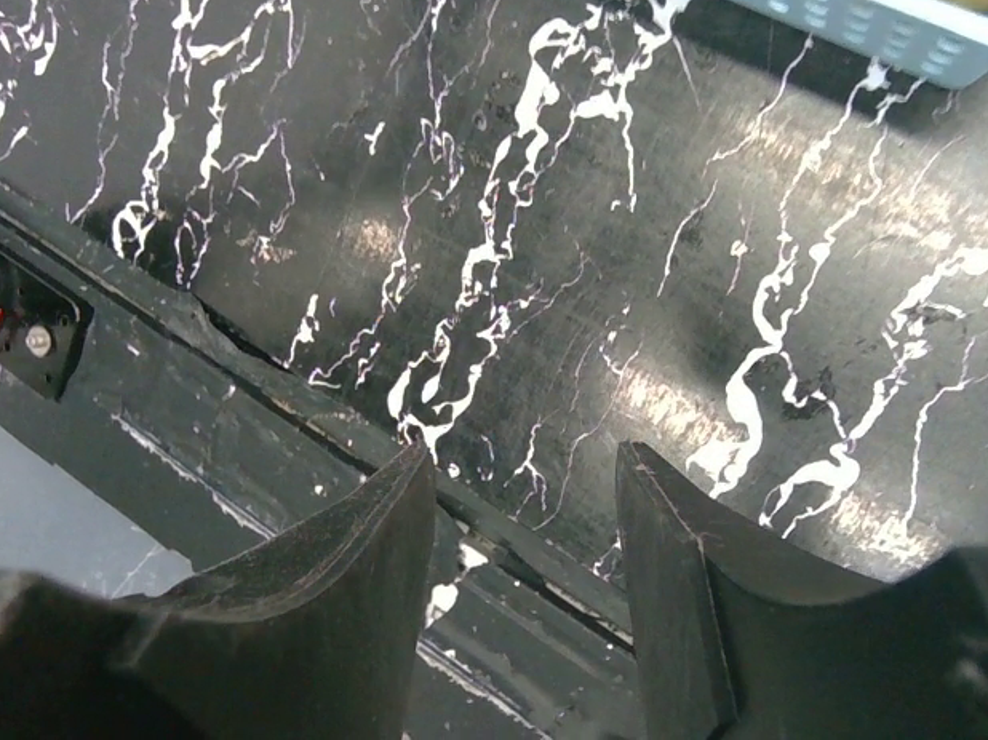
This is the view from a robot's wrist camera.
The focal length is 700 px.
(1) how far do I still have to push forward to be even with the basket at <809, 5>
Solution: Approx. 16.4 cm.
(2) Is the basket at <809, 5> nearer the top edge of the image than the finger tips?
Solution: Yes.
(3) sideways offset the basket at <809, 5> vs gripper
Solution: Right: 10.5 cm.
